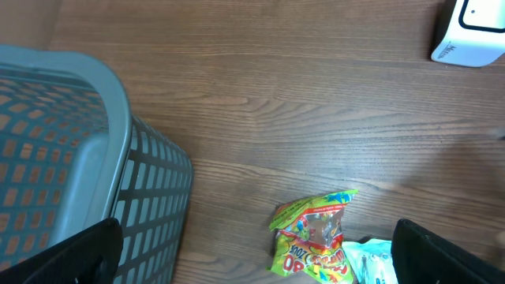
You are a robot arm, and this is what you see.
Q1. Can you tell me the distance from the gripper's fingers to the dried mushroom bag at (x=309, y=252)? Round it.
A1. 33 cm

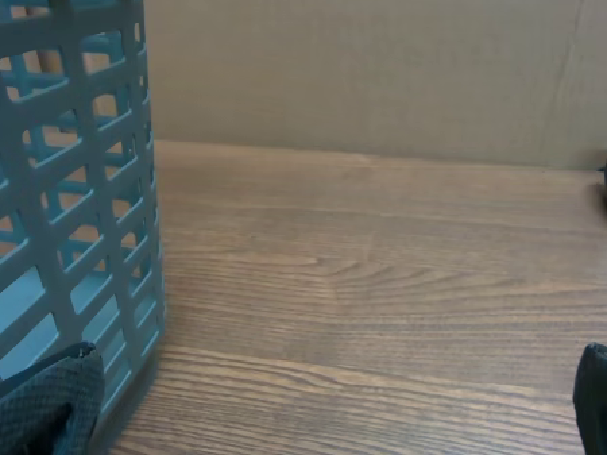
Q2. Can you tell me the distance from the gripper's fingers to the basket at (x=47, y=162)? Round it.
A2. 12 cm

